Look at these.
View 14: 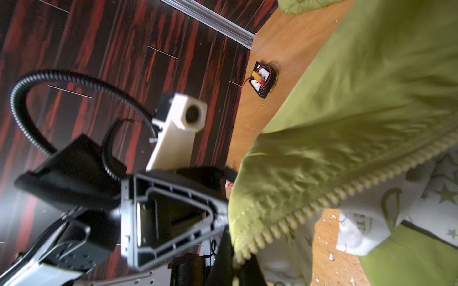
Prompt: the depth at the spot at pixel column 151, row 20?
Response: Somewhere near 598 mm.

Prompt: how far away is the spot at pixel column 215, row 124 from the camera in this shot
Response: Roughly 702 mm from the viewpoint.

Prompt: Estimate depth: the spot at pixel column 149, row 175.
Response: Roughly 120 mm from the viewpoint.

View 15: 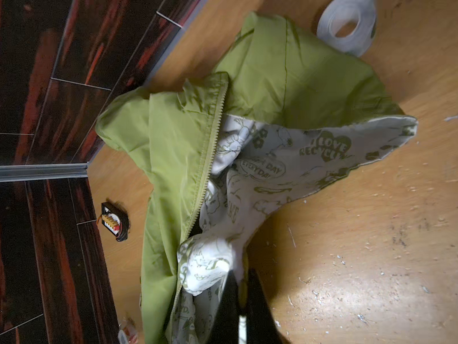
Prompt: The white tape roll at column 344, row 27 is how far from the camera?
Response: That's 205 mm.

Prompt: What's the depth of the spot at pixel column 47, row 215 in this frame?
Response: It's about 708 mm away.

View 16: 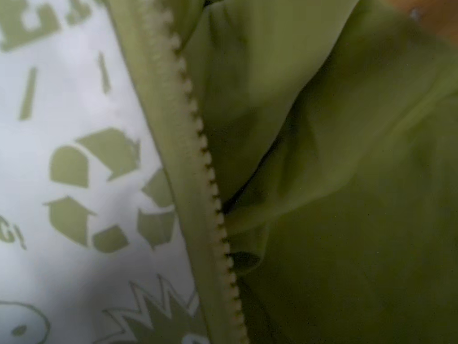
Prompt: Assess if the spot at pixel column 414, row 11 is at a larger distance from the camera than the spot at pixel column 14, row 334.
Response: Yes.

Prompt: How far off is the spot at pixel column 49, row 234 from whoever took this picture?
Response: I'd say 75 mm.

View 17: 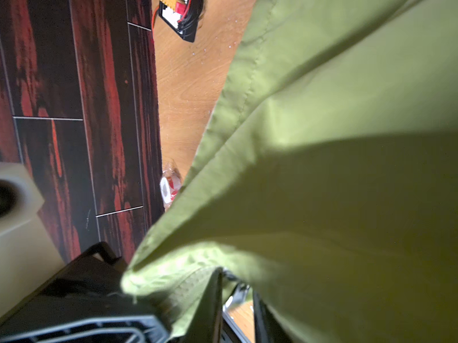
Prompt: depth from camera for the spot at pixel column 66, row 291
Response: The camera is 117 mm from the spot at pixel column 66, row 291.

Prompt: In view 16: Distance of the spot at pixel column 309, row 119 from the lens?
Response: Roughly 109 mm from the viewpoint.

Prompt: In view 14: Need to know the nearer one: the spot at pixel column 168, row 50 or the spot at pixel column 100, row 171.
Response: Pretty sure it's the spot at pixel column 100, row 171.

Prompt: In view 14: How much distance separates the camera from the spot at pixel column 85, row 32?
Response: Roughly 528 mm from the viewpoint.

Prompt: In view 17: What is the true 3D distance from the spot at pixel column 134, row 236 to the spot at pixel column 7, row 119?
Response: The distance is about 367 mm.

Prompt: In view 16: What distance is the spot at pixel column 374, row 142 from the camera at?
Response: 107 mm, roughly.

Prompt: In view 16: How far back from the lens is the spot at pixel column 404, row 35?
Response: Looks like 119 mm.

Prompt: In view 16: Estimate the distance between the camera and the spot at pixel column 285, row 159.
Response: The depth is 108 mm.

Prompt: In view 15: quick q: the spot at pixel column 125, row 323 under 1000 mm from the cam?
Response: Yes.

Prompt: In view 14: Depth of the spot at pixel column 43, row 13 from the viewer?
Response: Close to 491 mm.

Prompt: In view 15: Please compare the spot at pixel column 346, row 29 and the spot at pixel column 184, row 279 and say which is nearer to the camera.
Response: Pretty sure it's the spot at pixel column 184, row 279.

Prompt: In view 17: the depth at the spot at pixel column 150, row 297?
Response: 97 mm or so.

